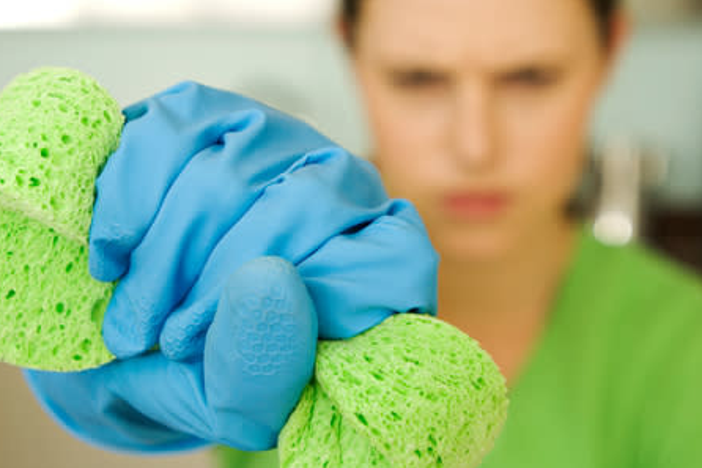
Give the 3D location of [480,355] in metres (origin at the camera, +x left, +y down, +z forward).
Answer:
(-0.03, 0.03, 0.21)

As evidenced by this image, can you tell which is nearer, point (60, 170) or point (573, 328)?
point (60, 170)

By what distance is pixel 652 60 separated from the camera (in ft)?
5.59

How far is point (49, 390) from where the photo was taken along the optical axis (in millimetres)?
291

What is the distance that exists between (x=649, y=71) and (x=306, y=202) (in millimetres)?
1615

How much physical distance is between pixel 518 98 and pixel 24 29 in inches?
57.2

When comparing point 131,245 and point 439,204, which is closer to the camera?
point 131,245

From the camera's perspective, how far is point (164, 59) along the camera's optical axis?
5.59 ft

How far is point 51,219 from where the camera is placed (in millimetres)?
208

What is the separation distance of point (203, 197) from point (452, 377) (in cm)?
8

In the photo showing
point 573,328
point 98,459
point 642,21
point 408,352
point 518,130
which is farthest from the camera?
point 642,21

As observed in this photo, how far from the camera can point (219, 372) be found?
0.21 metres

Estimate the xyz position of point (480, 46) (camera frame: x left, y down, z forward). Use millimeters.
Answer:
(-58, -83, 406)

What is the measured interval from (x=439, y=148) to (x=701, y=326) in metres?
0.34

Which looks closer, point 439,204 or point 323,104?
point 439,204

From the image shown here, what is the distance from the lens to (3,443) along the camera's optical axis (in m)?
1.24

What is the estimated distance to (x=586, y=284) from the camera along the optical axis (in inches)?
27.4

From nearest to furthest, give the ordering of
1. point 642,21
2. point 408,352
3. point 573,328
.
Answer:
point 408,352
point 573,328
point 642,21

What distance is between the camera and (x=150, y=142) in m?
0.23

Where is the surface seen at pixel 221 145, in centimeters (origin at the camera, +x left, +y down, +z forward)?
(4, -2, 25)

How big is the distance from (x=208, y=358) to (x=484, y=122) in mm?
244

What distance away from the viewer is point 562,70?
0.47 meters

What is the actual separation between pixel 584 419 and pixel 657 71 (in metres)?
1.24
